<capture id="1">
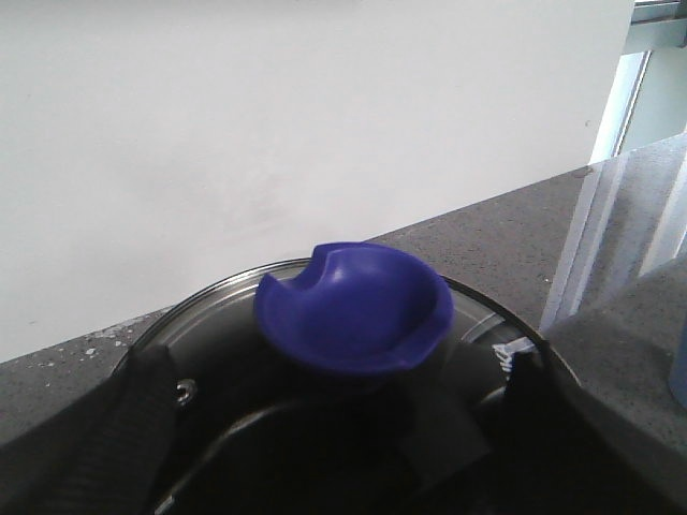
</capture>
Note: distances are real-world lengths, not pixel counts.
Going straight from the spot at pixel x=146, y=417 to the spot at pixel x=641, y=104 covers 1.632 m.
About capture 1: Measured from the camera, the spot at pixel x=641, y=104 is 1.437 m away.
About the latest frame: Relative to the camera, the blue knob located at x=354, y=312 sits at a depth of 0.174 m.
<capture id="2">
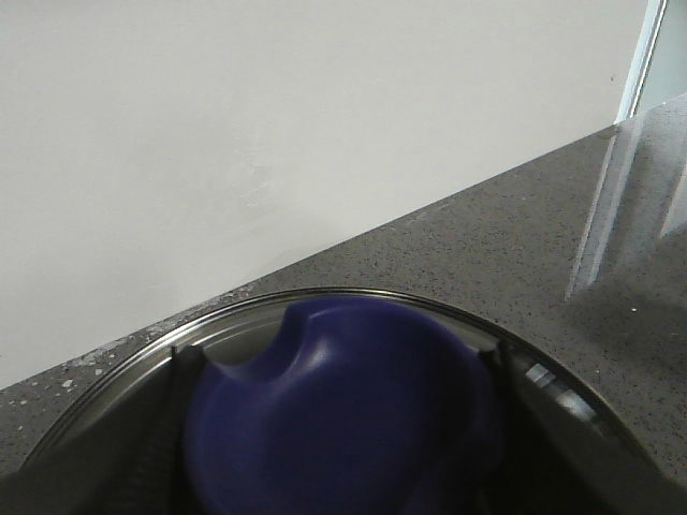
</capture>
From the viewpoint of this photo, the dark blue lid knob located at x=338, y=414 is 0.095 m away.
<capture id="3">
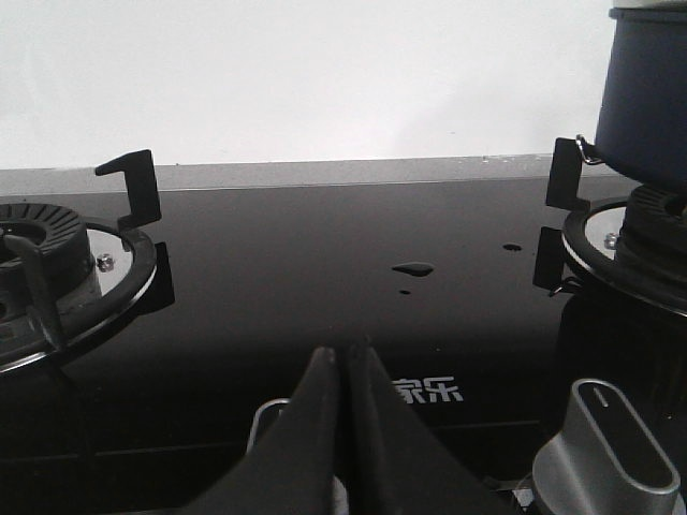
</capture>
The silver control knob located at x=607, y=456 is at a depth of 0.158 m.
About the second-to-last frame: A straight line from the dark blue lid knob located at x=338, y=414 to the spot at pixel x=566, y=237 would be 0.432 m long.
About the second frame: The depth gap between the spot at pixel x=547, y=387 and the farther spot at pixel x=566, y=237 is 0.316 m.
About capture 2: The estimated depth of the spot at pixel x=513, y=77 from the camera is 0.520 m.
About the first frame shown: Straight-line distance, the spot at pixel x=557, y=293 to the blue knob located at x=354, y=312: 0.370 m.
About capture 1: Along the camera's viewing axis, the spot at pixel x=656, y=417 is 0.366 m out.
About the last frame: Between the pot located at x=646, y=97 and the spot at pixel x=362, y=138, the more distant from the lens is the spot at pixel x=362, y=138.
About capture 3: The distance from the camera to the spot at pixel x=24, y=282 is 0.260 m.
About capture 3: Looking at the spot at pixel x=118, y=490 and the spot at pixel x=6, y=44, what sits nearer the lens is the spot at pixel x=118, y=490.
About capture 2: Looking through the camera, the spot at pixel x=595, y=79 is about 0.595 m away.
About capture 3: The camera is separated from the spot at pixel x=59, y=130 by 0.521 m.
